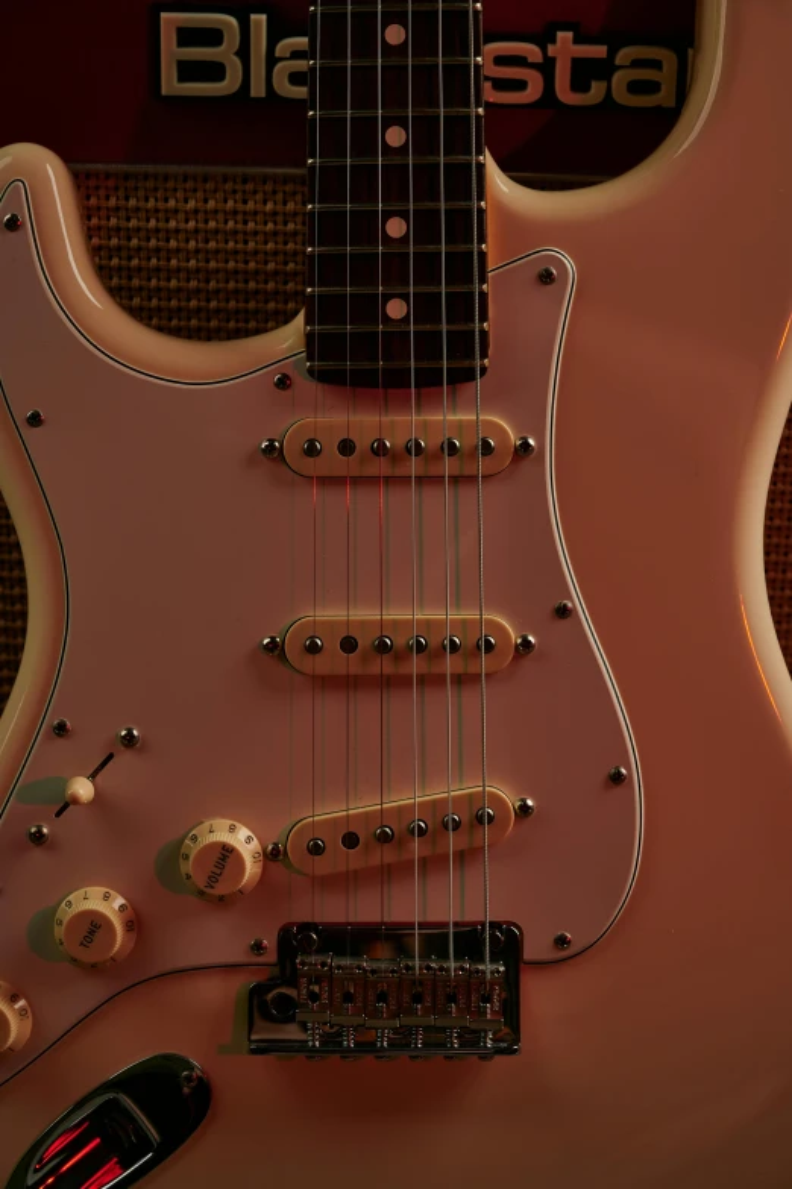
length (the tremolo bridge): 0.082 m
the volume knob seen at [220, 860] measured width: 0.025 m
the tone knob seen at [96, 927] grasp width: 0.025 m
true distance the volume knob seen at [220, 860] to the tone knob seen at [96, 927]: 0.042 m
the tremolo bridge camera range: 0.395 m
